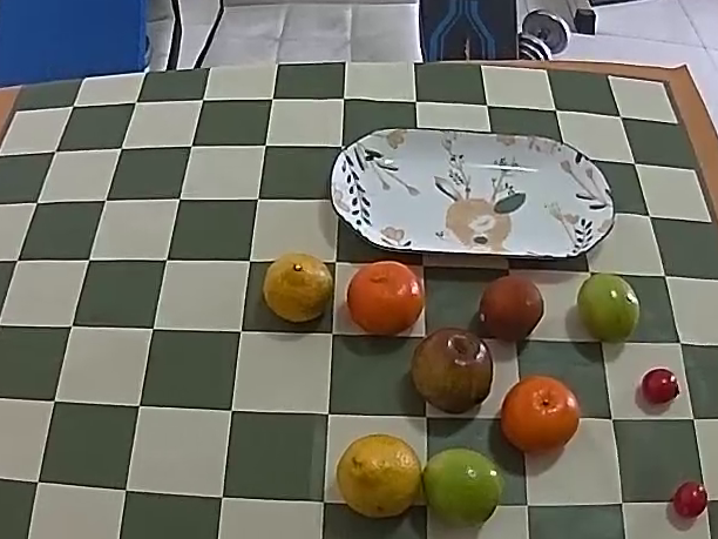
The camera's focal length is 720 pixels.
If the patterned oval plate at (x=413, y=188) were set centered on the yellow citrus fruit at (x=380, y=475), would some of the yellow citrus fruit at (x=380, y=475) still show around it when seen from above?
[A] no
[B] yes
A
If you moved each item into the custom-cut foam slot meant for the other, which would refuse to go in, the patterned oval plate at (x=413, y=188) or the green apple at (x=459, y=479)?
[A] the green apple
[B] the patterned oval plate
B
